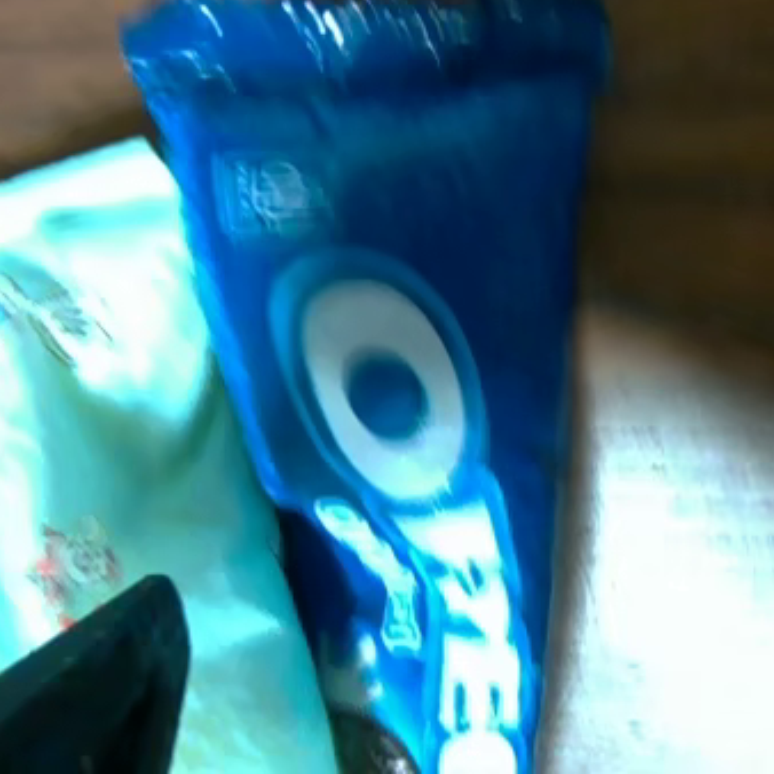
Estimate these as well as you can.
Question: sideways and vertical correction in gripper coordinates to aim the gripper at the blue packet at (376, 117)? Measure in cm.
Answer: Left 1.1 centimeters; up 6.1 centimeters

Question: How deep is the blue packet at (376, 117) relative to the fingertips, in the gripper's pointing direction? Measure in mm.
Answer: Around 16 millimeters

